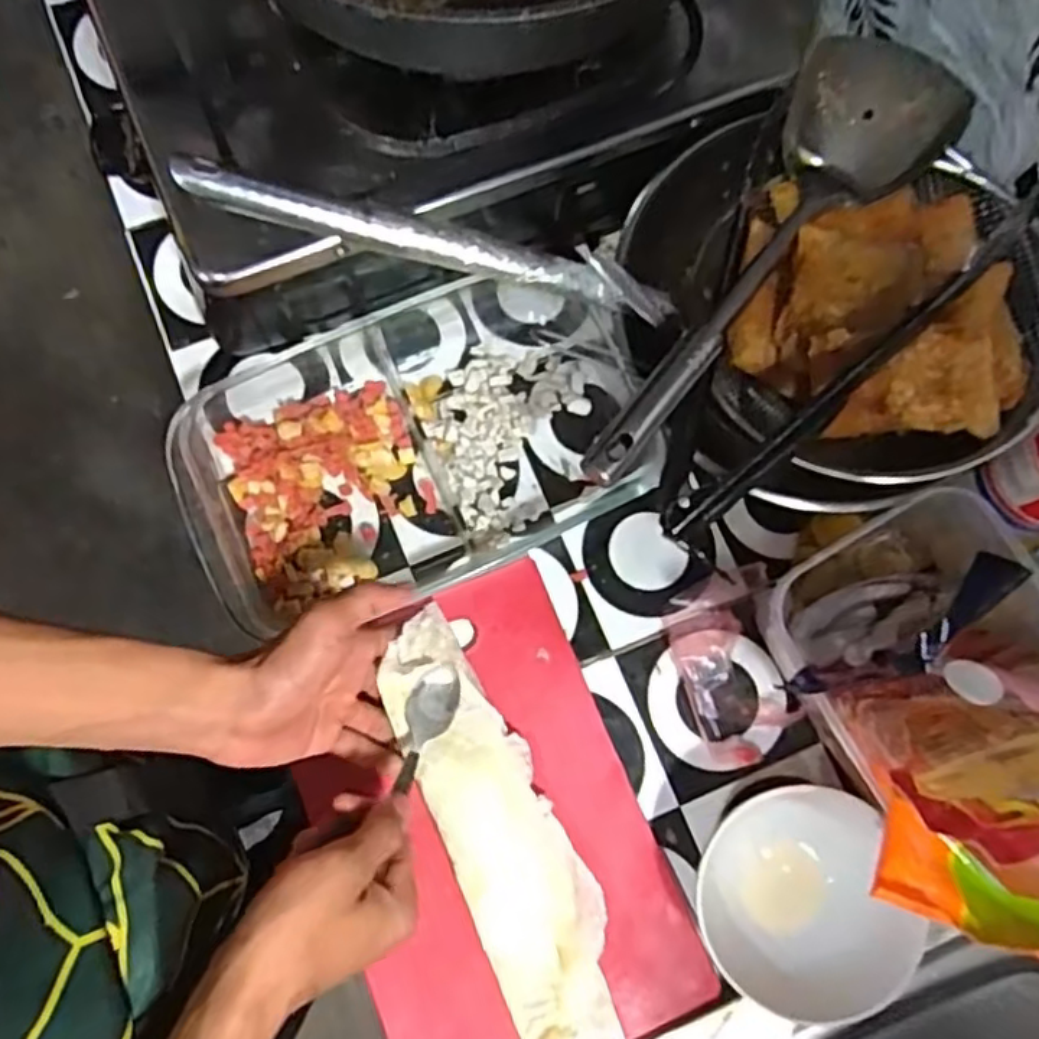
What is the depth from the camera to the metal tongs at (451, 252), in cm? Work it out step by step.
Edge pixels: (171, 174), (670, 302)
Actual size across the line of sight: about 27.6 cm
Size in pixels = sqrt((670 - 171)^2 + (302 - 174)^2) = 515 px
Focal length: about 820 px
Distance from the camera = focal length * actual size / size in pixels = 820 * 27.6 / 515 = 43.9 cm
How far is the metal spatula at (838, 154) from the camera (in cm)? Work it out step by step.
Edge pixels: (961, 82), (581, 464)
Actual size across the line of sight: about 30.2 cm
Size in pixels = sqrt((961 - 581)^2 + (464 - 82)^2) = 539 px
Distance from the camera = focal length * actual size / size in pixels = 820 * 30.2 / 539 = 45.9 cm
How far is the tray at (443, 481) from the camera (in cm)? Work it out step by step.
Edge pixels: (189, 538), (628, 363)
Actual size across the line of sight: about 30.1 cm
Size in pixels = sqrt((628 - 189)^2 + (538 - 363)^2) = 473 px
Distance from the camera = focal length * actual size / size in pixels = 820 * 30.1 / 473 = 52.2 cm
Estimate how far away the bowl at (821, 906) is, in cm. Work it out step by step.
Edge pixels: (812, 785), (812, 1025)
Actual size across the line of sight: about 13.4 cm
Size in pixels = 1025 - 785 = 240 px
Distance from the camera = focal length * actual size / size in pixels = 820 * 13.4 / 240 = 45.8 cm
